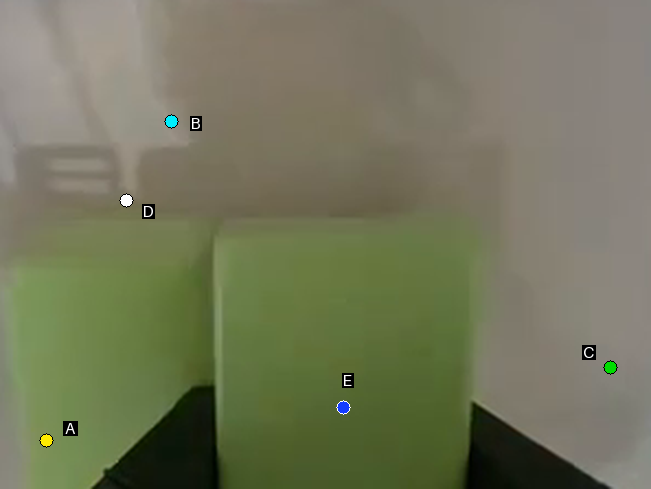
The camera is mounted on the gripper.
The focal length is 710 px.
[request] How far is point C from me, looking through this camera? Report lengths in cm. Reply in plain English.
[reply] Point C is at a depth of 17.0 centimetres.
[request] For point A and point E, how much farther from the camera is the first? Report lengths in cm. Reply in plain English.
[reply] Along the optical axis, point A is offset behind point E by 2.8 centimetres.
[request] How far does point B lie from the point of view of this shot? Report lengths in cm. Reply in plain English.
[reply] Looking through the camera, point B is about 14.1 centimetres away.
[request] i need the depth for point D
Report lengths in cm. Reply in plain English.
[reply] Point D lies at roughly 14.3 centimetres from the camera.
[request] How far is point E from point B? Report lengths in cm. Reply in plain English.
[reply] Measured point to point, point E and point B are 8.0 centimetres apart.
